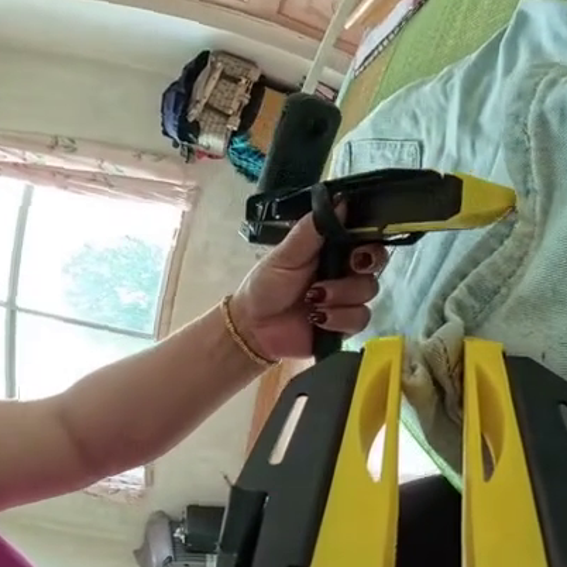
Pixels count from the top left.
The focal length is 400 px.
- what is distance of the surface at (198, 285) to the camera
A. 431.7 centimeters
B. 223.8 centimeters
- A. 431.7 centimeters
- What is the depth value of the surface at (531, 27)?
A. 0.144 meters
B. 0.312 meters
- B. 0.312 meters
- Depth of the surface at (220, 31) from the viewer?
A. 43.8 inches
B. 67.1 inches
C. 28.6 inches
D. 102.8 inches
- D. 102.8 inches
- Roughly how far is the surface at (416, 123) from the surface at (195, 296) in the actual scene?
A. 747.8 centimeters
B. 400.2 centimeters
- B. 400.2 centimeters
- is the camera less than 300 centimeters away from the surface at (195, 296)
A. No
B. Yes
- A. No
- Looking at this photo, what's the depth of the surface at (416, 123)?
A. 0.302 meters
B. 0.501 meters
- B. 0.501 meters
